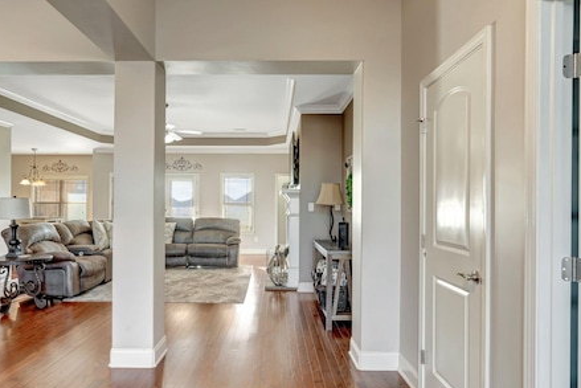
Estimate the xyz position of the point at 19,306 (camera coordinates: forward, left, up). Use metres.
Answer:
(4.93, 3.48, -1.45)

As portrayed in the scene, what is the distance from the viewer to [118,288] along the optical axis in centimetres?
307

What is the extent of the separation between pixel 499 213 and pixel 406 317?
1.44 meters

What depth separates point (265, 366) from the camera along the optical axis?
10.4 feet

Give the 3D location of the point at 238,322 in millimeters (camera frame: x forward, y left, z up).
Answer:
(4359, 575, -1421)

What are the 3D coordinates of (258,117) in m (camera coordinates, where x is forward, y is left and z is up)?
(7.59, 0.61, 1.43)

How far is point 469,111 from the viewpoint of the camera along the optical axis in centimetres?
215

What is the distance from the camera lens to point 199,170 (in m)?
10.5

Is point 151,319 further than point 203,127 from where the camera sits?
No

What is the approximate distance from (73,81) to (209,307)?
345 centimetres

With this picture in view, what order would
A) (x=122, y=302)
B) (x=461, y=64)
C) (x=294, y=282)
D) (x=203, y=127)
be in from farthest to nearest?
(x=203, y=127) > (x=294, y=282) > (x=122, y=302) > (x=461, y=64)

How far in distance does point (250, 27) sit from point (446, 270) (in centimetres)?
229

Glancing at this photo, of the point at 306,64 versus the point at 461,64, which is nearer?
the point at 461,64

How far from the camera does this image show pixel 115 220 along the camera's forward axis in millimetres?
3105

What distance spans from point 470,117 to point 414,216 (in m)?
0.94

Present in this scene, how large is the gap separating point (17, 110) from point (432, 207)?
6.35 metres

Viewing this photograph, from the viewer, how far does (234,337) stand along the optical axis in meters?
3.86

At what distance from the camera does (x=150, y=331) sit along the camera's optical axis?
308 centimetres

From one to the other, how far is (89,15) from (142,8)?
56cm

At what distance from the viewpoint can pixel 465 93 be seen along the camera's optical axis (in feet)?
7.20

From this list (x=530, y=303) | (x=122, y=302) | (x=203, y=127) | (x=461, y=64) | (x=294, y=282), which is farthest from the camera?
(x=203, y=127)

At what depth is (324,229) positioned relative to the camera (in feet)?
19.5

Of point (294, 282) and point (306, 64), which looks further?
point (294, 282)
